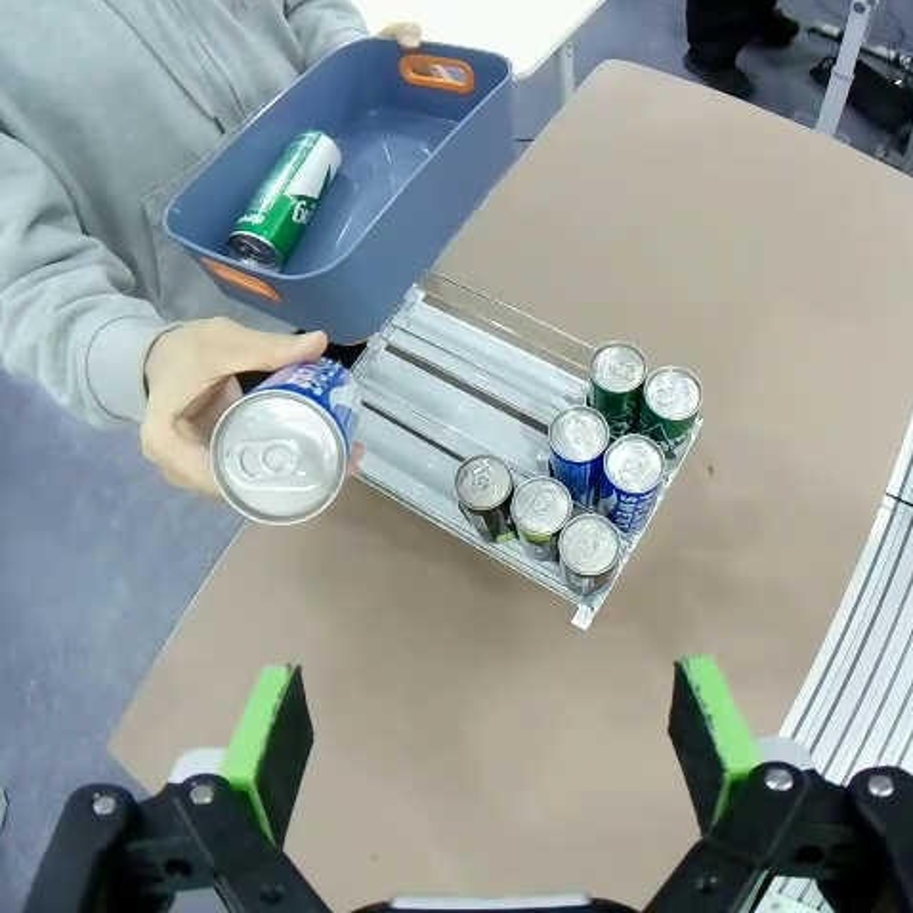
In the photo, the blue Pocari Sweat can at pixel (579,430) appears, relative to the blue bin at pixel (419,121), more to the right.
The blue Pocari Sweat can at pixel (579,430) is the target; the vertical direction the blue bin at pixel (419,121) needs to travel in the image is down.
